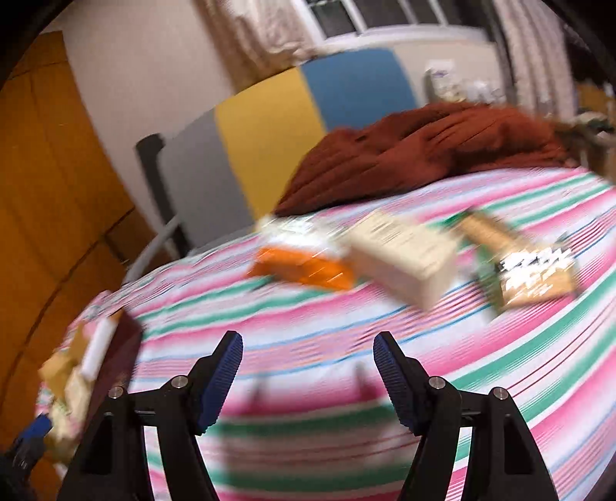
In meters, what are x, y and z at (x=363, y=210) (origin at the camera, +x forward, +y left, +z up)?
(0.331, -0.082, 0.087)

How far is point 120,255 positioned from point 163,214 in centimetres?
37.1

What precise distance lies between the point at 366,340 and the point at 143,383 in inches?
10.80

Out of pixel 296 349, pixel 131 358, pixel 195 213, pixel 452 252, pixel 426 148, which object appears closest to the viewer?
pixel 452 252

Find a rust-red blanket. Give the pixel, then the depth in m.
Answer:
(423, 146), 0.293 m

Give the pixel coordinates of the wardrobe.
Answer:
(50, 192)

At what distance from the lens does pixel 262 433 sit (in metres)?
0.148

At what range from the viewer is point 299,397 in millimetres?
166

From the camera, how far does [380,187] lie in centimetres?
31.5

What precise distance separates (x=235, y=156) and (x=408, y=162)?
73.6 centimetres

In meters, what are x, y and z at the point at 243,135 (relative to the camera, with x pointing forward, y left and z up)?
(0.779, 0.244, 0.517)

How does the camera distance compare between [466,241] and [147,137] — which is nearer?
[466,241]

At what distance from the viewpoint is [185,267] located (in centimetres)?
42.0

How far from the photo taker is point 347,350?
0.184 meters

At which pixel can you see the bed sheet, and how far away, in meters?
(346, 331), 0.198 meters

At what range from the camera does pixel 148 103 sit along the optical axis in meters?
0.832

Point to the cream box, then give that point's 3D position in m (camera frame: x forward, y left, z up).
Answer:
[404,258], at (0.167, -0.073, 0.009)

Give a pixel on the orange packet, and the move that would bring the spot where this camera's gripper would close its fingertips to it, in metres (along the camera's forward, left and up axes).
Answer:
(303, 269), offset (0.112, 0.004, 0.037)

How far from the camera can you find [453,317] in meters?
0.165

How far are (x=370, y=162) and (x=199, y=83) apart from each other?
3.692ft

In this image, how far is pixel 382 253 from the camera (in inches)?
7.10

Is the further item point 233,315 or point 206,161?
point 206,161
